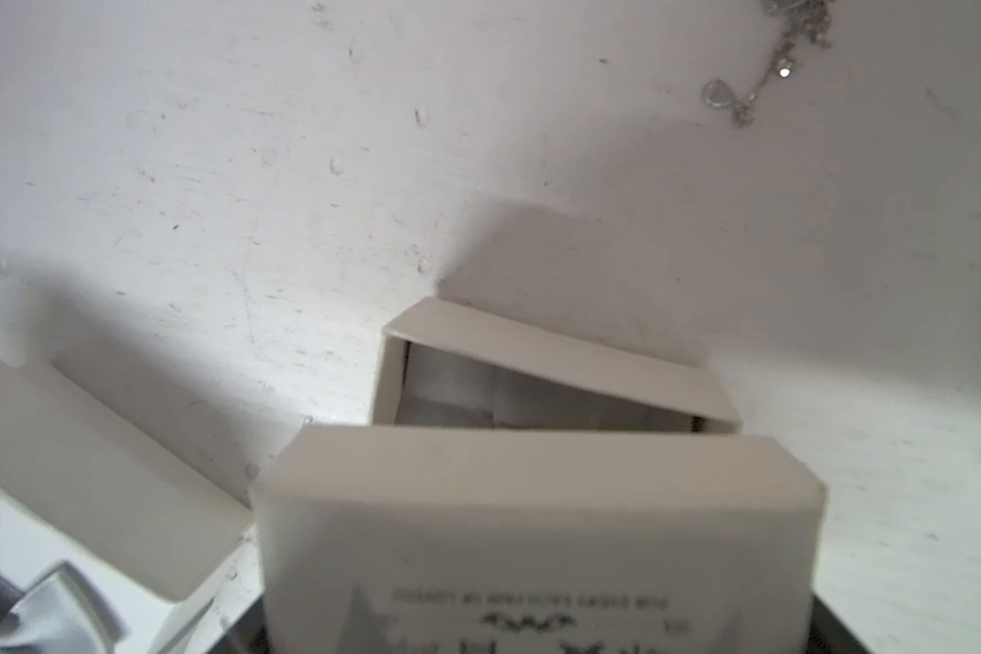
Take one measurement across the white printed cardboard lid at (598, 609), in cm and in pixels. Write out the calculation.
True size ≈ 6.8 cm
Opposite edges: (266, 609), (811, 609)
Size in pixels = 811 − 266 = 545 px
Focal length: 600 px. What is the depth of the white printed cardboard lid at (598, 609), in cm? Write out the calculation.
Distance from the camera = focal length × true size / size in pixels = 600 × 6.8 / 545 = 7.5 cm
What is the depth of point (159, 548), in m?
0.13
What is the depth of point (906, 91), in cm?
13.2
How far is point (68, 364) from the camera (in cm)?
15.9
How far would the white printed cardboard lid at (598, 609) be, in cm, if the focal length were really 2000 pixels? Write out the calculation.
Distance from the camera = focal length × true size / size in pixels = 2000 × 6.8 / 545 = 25.0 cm
